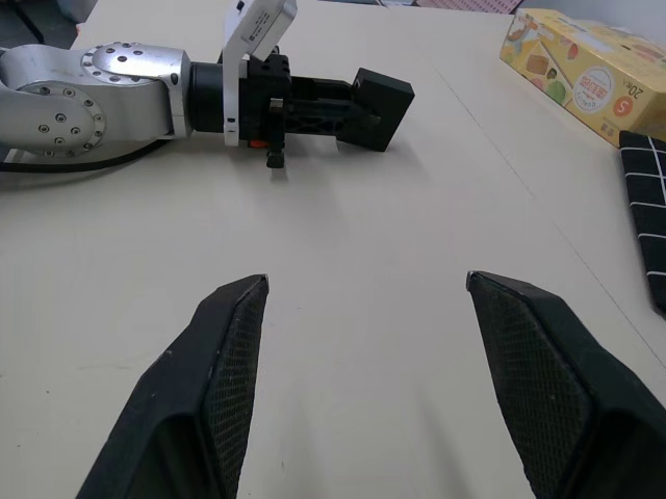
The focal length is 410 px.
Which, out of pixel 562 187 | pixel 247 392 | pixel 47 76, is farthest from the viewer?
pixel 562 187

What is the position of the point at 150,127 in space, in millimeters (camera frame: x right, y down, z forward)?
(-127, -87, 291)

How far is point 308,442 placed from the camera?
0.628 feet

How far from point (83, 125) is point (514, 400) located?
0.295m

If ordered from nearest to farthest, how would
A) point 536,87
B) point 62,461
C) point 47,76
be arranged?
point 62,461 → point 47,76 → point 536,87

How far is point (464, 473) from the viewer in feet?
0.631

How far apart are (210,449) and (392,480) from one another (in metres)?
0.153

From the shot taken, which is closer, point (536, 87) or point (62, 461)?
point (62, 461)

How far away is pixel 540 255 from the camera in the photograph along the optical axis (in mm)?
309

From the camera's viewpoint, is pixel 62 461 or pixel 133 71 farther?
pixel 133 71

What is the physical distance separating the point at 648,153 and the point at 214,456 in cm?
51.6

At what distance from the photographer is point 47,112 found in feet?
0.833

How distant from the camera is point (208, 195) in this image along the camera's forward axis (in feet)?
0.970

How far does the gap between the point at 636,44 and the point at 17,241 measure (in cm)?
67.9

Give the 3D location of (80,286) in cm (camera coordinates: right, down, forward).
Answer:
(-14.0, 2.1, 23.0)

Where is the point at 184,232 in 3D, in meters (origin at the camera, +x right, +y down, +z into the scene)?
(-0.094, -0.011, 0.269)

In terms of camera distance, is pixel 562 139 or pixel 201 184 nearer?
pixel 201 184

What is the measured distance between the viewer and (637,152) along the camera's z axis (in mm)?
421

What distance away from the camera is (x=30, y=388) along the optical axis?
7.44 inches

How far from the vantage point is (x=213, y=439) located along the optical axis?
0.201 feet

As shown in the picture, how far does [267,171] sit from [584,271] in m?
0.251

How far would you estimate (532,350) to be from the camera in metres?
0.073

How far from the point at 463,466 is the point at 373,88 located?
0.865 feet
